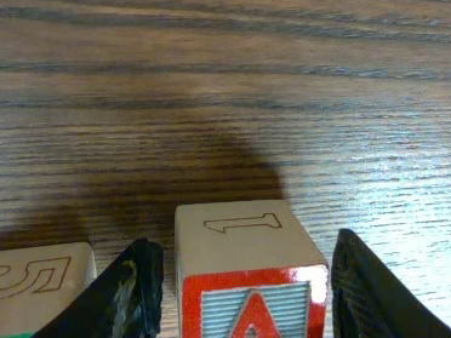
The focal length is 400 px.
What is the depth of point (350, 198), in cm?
11.4
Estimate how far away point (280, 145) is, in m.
0.106
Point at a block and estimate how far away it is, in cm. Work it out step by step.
Position in the image: (250, 259)
Endpoints: (177, 268), (326, 268)
Span in pixels = 326 - 177 = 149 px
Actual span ≈ 2.9 cm
Depth = focal length · actual span / span in pixels = 400 · 2.9 / 149 = 7.8 cm
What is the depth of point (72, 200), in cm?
10.0
